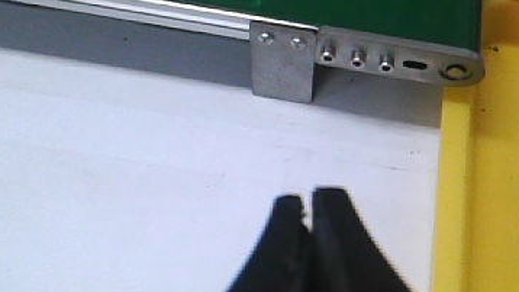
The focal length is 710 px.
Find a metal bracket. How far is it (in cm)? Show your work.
Location: (281, 47)
Edge pixels: (251, 59), (313, 64)
Apparent size = √((313 - 251)² + (64 - 59)²) = 62 px
Physical size ≈ 3.3 cm
Distance = focal length × physical size / apparent size = 710 × 3.3 / 62 = 37.8 cm
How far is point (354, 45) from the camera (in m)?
0.342
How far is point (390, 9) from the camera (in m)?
0.348
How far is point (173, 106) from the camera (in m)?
0.394
